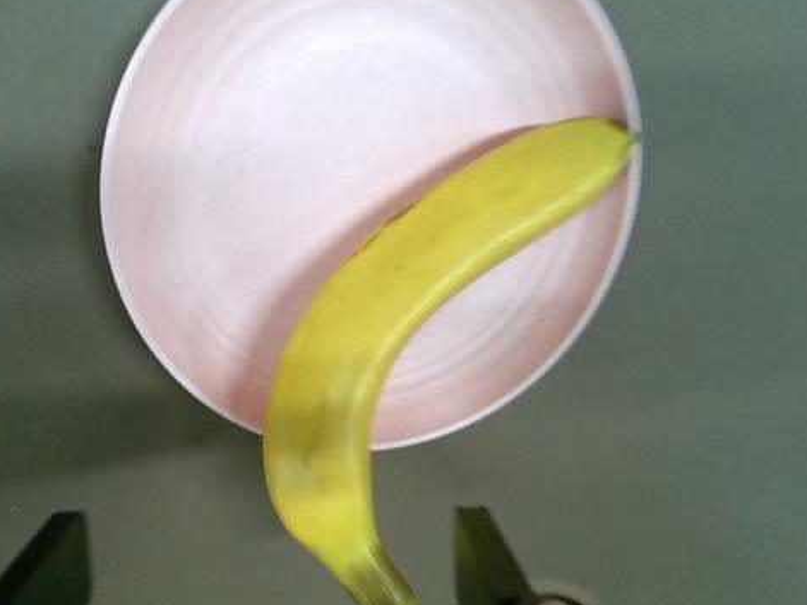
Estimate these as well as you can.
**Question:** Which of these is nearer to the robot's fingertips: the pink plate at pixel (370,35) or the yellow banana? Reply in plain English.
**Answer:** Go with the yellow banana.

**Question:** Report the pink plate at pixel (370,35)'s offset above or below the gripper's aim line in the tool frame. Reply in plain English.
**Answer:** You'd move 13.7 cm up.

